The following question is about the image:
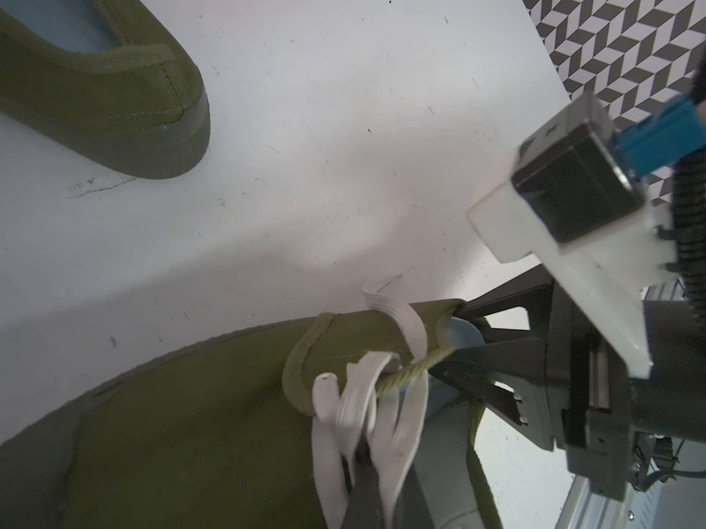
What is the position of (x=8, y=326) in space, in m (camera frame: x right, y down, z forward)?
(-0.159, 0.027, 0.140)

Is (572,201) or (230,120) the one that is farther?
(230,120)

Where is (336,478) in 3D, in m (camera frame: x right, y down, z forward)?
(-0.004, 0.057, 0.082)

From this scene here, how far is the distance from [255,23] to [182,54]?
129 mm

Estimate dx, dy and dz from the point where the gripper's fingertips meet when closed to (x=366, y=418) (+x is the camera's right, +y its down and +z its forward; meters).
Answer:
(0.002, -0.010, -0.005)

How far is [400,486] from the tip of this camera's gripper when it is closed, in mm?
26

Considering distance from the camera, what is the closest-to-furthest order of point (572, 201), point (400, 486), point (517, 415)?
1. point (400, 486)
2. point (572, 201)
3. point (517, 415)

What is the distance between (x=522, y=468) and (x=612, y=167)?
0.964 feet

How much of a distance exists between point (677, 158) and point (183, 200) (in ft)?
0.73

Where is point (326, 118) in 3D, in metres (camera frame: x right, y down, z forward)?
(-0.021, -0.114, 0.253)

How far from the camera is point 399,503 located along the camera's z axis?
65 mm

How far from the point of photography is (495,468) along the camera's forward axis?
25.6 cm

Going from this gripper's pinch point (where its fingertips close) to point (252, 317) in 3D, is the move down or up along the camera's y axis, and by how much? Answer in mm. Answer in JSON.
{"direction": "up", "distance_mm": 22}

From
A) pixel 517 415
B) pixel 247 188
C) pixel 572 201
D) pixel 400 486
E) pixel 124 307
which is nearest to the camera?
pixel 400 486

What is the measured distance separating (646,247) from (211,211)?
21.3 cm

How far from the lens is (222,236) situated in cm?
19.2

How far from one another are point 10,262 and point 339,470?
180mm

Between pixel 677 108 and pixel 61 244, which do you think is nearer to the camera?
pixel 677 108

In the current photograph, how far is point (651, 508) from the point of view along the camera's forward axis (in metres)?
0.36

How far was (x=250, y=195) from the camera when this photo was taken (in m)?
0.21

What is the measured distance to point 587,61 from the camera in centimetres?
46.6

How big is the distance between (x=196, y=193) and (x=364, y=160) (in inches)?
5.44

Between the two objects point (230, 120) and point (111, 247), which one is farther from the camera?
point (230, 120)

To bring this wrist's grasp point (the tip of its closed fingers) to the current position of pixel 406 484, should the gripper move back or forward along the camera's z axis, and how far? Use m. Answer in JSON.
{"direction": "back", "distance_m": 0.024}

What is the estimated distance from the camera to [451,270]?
28.2 centimetres

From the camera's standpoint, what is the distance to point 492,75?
1.301 ft

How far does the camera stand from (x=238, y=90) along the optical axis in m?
0.22
